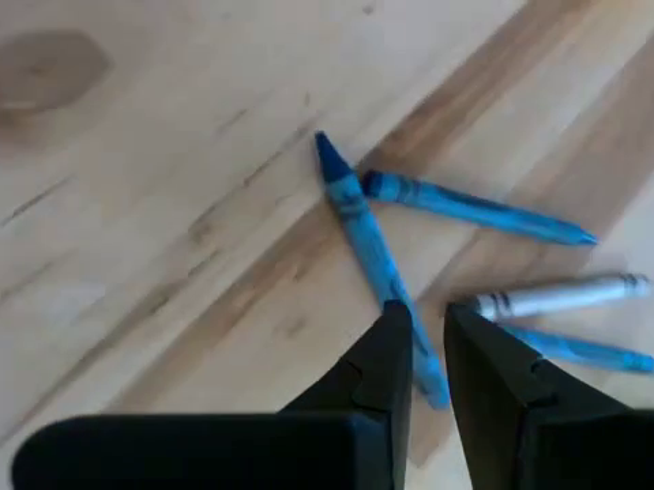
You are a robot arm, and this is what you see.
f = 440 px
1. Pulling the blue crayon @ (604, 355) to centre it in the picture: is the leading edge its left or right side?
left
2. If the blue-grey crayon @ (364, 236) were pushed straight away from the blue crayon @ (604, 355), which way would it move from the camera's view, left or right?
left
